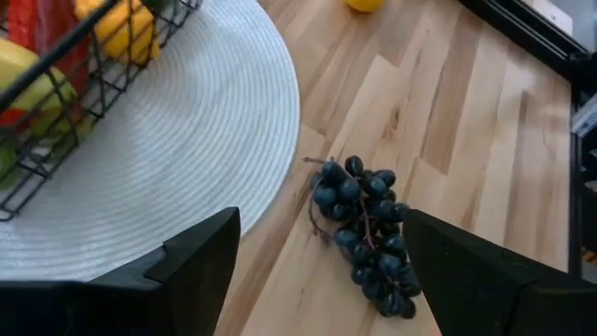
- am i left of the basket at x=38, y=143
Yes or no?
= No
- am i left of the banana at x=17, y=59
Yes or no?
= No
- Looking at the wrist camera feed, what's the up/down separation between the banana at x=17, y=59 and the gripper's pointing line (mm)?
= 57 up
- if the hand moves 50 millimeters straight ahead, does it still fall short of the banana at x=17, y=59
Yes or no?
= Yes
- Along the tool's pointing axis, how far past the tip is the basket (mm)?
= 100
